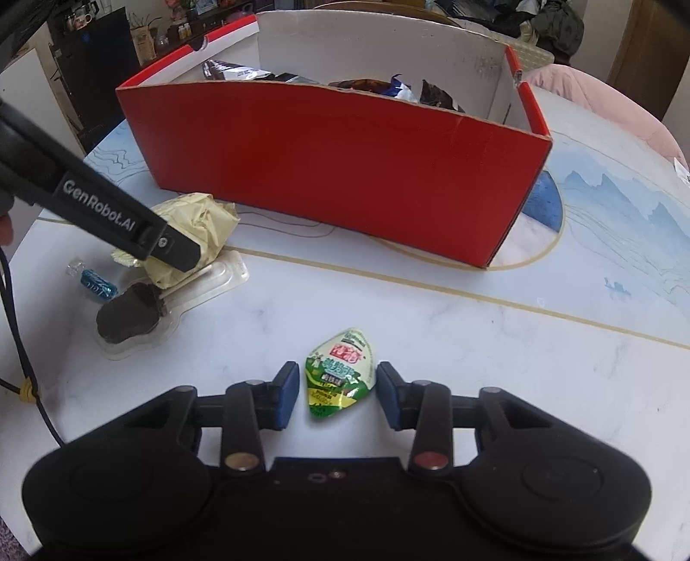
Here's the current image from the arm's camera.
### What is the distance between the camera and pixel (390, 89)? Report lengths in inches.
8.9in

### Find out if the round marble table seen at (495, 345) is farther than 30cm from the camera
Nope

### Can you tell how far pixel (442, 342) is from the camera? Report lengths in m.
0.179m

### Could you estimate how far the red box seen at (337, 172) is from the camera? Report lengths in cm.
17.3cm

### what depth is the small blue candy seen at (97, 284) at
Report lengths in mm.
182mm

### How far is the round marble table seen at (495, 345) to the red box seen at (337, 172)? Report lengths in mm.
139mm

